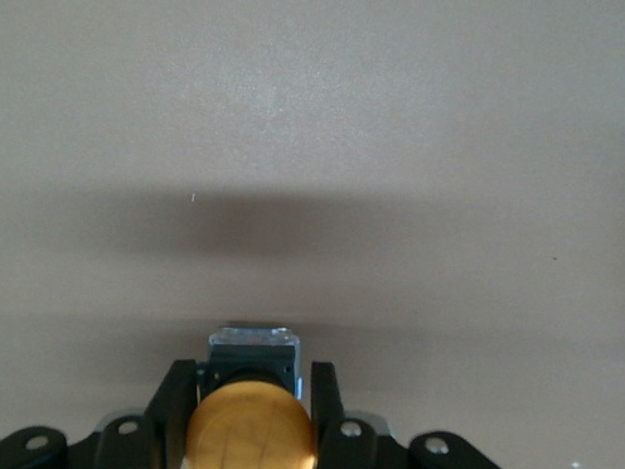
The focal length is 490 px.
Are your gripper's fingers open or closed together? They are open, with a gap between them.
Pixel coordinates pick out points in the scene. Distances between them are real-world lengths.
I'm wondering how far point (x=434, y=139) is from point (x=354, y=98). About 1.6 in.
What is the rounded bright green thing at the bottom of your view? It's golden-orange, not green.
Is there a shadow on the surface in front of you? Yes, a dark, blurry shadow falls across the surface.
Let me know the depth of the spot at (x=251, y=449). About 5.5 in.
